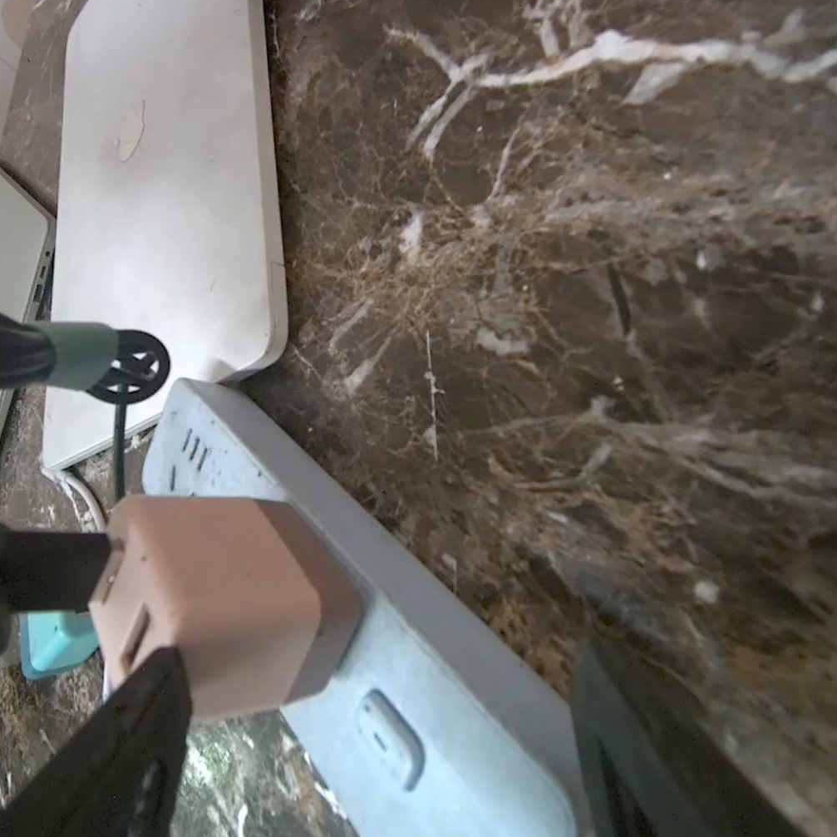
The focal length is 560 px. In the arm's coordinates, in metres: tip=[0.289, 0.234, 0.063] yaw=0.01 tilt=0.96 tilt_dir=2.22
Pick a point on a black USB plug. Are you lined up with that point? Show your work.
Black USB plug: at (55, 559)
Going straight down, the gripper lands at: (527, 625)
Offset right in the picture ≈ -0.052 m
Offset up in the picture ≈ 0.016 m
Picture right, in the arm's axes = (cos(yaw), sin(yaw)) = (cos(0.01), sin(0.01)) = (1.000, 0.010)
Picture up, in the arm's axes = (-sin(yaw), cos(yaw)) = (-0.010, 1.000)
Move = offset right × picture right + offset up × picture up = -0.052 × (1.000, 0.010) + 0.016 × (-0.010, 1.000) = (-0.052, 0.015) m
Target = tip + move = (0.289, 0.234) + (-0.052, 0.015) = (0.237, 0.249) m
Distance to move = √((-0.052)² + 0.015²) = 0.054 m
Lined up (within 0.02 m)? 0.054 ≥ 0.02, so no
